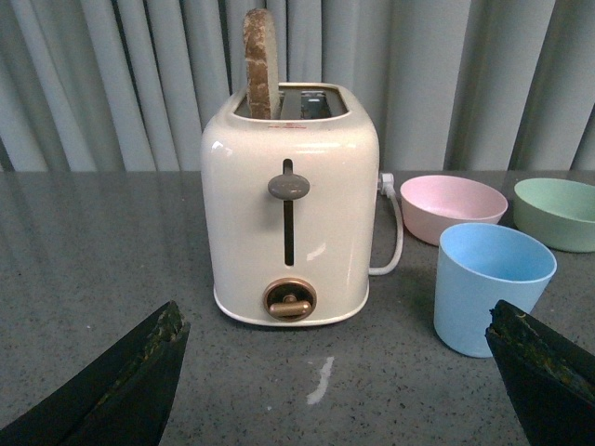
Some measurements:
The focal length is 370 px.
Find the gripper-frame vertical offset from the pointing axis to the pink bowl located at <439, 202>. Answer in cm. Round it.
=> down: 14 centimeters
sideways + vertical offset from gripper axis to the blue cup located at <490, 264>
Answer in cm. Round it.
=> right: 15 centimeters, down: 11 centimeters
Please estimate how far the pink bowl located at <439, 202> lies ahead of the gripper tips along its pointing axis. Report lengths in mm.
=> ~359 millimeters
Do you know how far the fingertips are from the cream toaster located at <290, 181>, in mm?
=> ~119 millimeters
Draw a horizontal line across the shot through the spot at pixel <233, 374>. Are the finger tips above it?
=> yes
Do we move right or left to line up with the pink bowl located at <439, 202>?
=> right
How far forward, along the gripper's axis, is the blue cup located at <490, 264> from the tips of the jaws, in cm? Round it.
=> ~17 centimeters
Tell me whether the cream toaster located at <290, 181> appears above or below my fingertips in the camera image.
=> above
